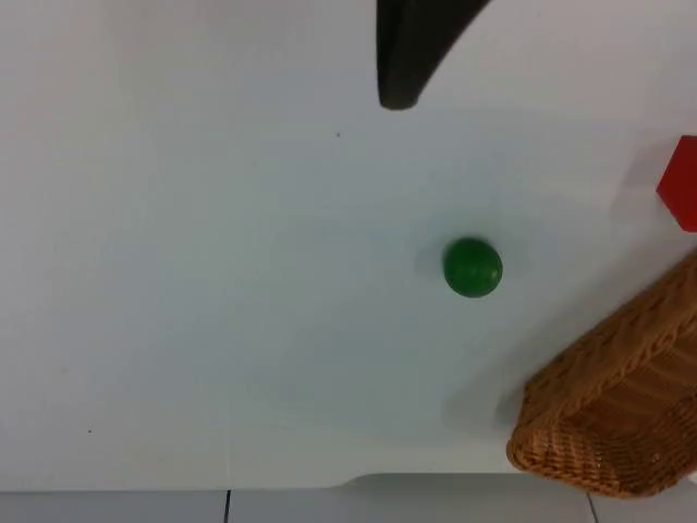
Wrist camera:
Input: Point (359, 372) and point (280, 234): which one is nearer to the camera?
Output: Point (280, 234) is closer to the camera.
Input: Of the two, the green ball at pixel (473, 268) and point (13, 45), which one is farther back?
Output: The green ball at pixel (473, 268), I'd say.
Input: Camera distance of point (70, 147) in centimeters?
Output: I'd say 45.1 cm.
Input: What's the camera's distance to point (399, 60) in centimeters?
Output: 9.5 cm.
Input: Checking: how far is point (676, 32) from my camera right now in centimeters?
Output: Point (676, 32) sits about 41.7 cm away.
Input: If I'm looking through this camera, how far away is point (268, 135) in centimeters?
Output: Looks like 45.1 cm.
